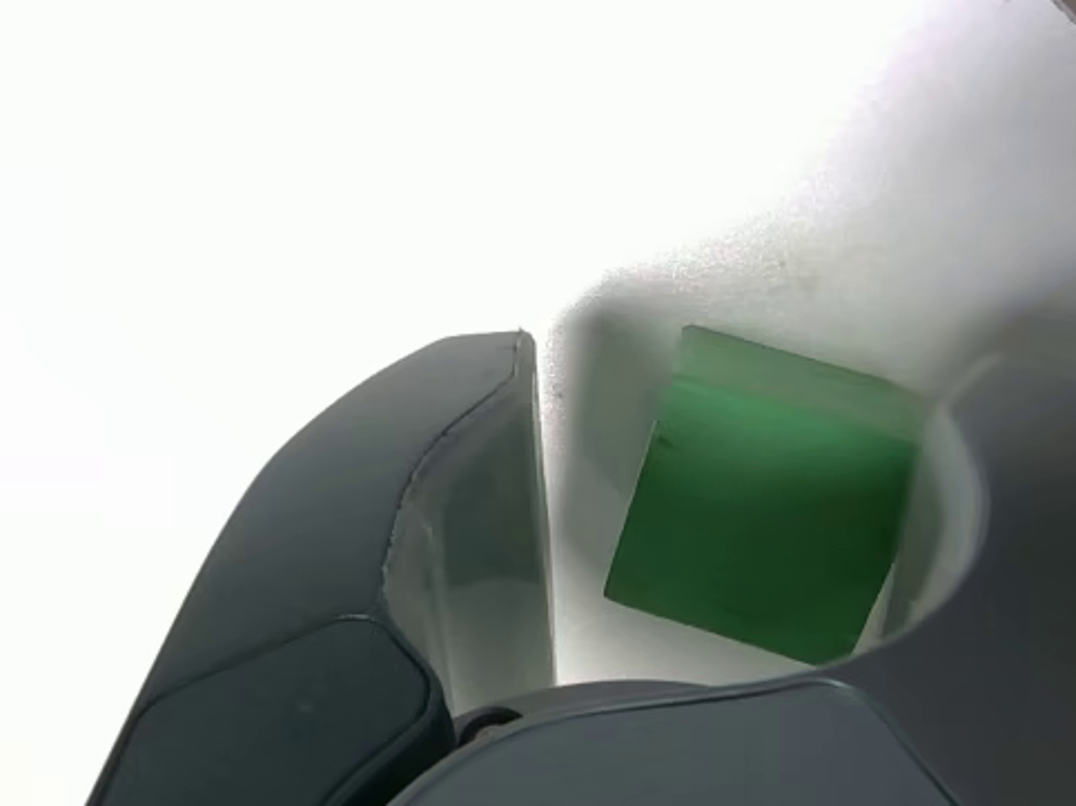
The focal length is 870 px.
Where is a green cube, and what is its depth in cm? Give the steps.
Pixel: (765, 495)
Edges: (644, 460), (898, 537)
Size in pixels = sqrt((898 - 644)^2 + (537 - 460)^2) = 265 px
True size: about 3.8 cm
Distance = focal length * true size / size in pixels = 870 * 3.8 / 265 = 12.5 cm
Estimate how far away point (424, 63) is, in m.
0.159
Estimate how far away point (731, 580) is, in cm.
13.2
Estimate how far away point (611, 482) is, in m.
0.177
